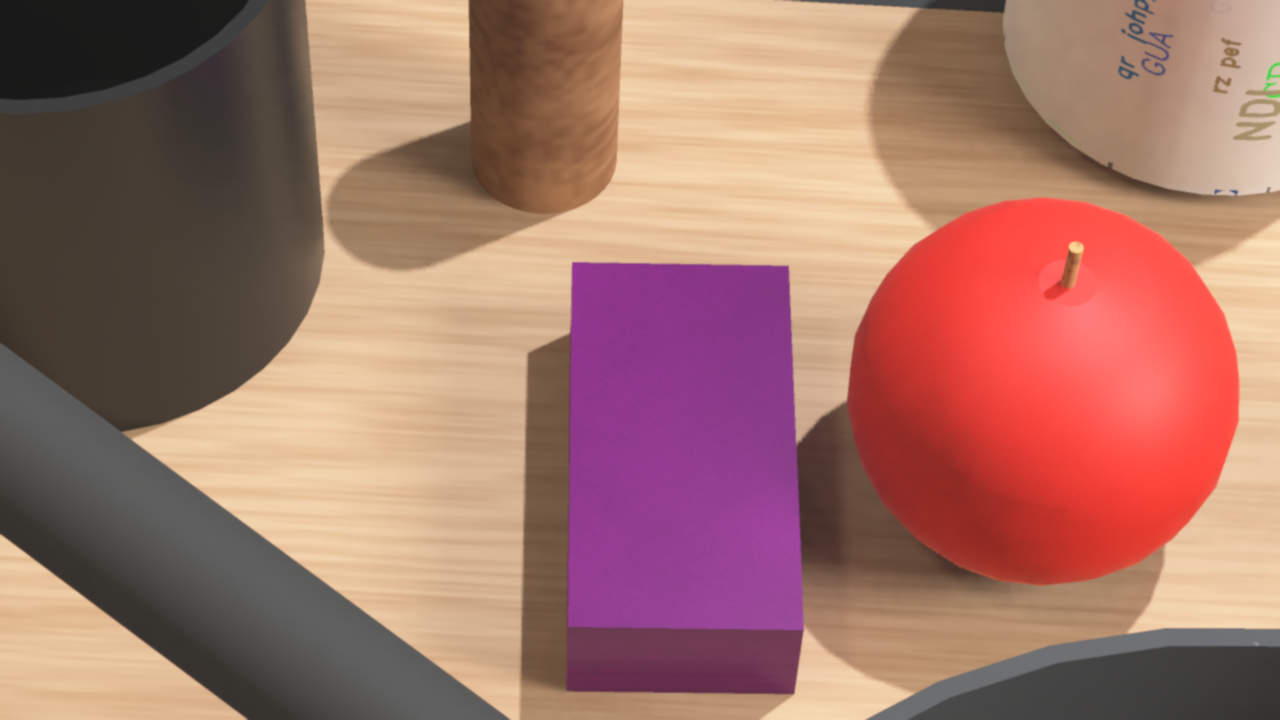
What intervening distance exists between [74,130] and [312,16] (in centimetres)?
14.4

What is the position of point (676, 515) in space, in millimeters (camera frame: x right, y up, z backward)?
(7, -28, -569)

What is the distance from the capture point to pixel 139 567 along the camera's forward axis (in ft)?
1.429

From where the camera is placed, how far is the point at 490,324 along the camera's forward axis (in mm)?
622

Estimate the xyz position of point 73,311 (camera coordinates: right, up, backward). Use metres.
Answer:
(-0.103, 0.009, -0.572)

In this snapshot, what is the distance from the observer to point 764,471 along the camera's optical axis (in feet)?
1.889

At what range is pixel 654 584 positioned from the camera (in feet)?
1.840

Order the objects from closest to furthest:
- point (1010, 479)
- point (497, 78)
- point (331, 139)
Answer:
point (1010, 479), point (497, 78), point (331, 139)

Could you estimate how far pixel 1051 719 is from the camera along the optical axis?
460 millimetres

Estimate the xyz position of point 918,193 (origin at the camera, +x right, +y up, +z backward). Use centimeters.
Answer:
(5.7, 3.4, -64.5)

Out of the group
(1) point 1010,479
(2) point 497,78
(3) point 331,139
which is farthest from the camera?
(3) point 331,139

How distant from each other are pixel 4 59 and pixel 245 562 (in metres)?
0.232

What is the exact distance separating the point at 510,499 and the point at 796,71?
124 millimetres

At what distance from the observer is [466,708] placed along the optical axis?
43.4 centimetres

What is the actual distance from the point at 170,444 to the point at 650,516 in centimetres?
9.9

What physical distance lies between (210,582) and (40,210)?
5.28 inches

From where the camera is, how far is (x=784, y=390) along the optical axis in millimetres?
587

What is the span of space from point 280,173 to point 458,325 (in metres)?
0.059

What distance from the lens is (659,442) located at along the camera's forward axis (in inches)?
22.79

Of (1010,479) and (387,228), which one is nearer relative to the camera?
(1010,479)

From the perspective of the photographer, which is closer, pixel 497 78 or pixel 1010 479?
pixel 1010 479

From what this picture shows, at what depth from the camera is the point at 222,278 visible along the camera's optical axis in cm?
58.2

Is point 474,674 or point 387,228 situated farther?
point 387,228
